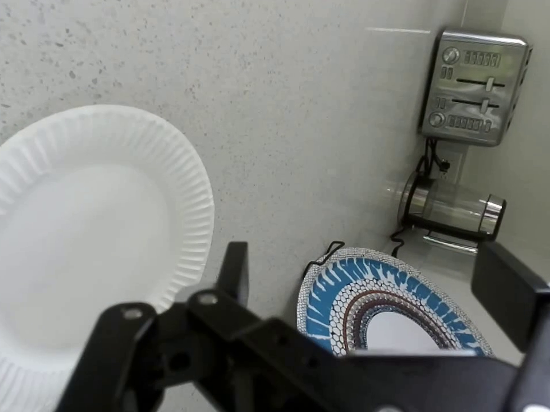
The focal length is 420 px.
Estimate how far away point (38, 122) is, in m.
0.234
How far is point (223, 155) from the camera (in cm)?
40.3
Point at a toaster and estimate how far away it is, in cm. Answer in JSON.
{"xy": [477, 92], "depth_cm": 95.7}
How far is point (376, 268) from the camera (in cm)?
77.3
